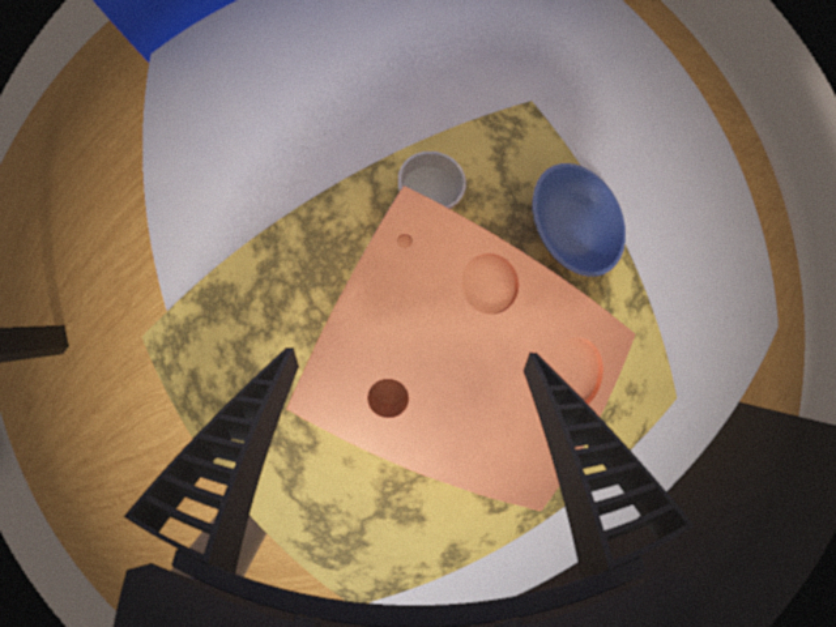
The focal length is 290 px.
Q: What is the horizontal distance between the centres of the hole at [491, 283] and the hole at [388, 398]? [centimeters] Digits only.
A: 8
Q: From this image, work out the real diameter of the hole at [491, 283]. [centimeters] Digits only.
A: 3
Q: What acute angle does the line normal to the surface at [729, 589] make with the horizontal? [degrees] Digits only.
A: 0
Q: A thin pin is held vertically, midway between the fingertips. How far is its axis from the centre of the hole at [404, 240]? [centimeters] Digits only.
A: 6
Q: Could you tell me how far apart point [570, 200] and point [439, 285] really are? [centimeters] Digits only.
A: 14
